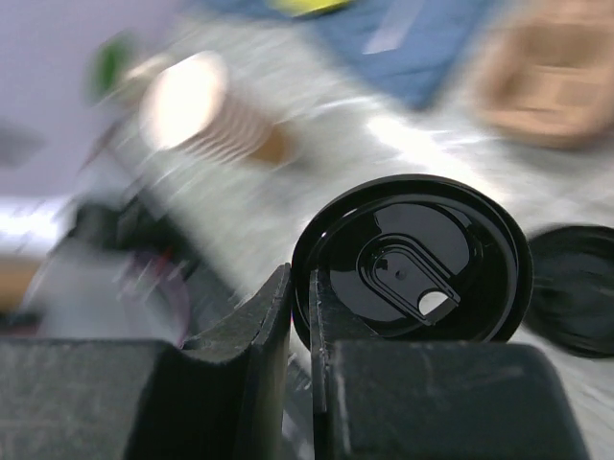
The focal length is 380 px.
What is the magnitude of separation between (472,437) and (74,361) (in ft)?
0.11

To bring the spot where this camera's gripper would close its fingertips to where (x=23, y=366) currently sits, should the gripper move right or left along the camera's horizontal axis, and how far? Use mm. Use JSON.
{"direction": "left", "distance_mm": 20}

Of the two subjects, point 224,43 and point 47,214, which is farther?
point 224,43

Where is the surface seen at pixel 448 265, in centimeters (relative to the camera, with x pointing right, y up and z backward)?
(5.0, -1.4, -14.0)

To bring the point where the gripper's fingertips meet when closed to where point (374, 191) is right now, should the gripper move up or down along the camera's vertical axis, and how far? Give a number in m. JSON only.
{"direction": "up", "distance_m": 0.031}

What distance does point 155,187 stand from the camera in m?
0.67

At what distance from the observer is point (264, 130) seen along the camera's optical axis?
16.60 inches

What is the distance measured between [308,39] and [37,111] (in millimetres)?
502

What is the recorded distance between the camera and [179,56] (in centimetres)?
68.5

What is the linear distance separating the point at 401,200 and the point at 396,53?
1.263 feet

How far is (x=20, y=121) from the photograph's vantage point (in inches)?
25.68

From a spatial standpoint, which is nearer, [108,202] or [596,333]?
[596,333]

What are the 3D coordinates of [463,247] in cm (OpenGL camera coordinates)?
(5.4, -0.7, -13.7)

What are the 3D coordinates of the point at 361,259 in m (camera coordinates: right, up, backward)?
(0.018, -0.012, -0.142)

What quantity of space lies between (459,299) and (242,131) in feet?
1.03

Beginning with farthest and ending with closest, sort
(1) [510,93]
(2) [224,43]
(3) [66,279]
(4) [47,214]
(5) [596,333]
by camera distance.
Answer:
1. (3) [66,279]
2. (2) [224,43]
3. (4) [47,214]
4. (1) [510,93]
5. (5) [596,333]

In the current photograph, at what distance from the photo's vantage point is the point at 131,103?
1.958 feet

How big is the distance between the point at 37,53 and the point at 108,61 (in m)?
0.12

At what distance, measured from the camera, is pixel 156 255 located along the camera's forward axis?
0.62 m

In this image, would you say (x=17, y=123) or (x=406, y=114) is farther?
(x=17, y=123)

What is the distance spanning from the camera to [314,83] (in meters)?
0.52

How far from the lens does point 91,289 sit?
2.399 ft

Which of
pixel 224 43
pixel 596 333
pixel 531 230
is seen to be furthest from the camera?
pixel 224 43

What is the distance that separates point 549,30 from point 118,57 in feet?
1.93

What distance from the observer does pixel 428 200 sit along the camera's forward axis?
12.9cm

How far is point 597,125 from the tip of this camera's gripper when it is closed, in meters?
0.28

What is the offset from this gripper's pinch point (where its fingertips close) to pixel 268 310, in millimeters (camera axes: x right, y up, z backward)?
(-7, -3, 49)
